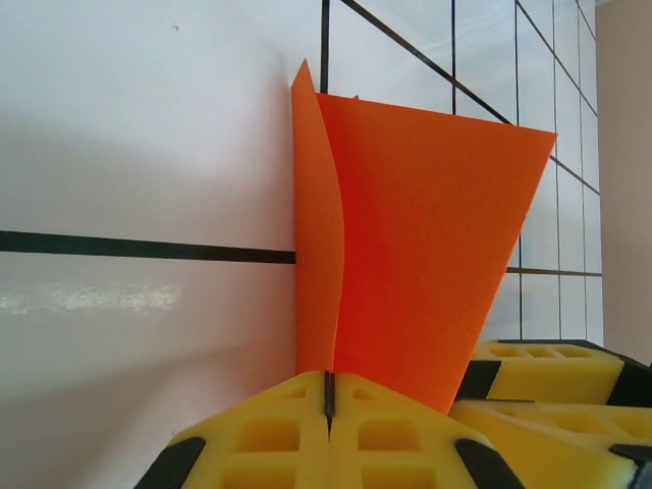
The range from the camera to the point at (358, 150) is 4.7 inches.
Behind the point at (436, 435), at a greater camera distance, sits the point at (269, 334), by 2.2 inches.
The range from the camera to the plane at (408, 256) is 4.7 inches.
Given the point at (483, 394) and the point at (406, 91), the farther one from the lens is the point at (406, 91).
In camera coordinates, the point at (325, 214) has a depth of 4.5 inches.
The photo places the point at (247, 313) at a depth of 4.6 inches.
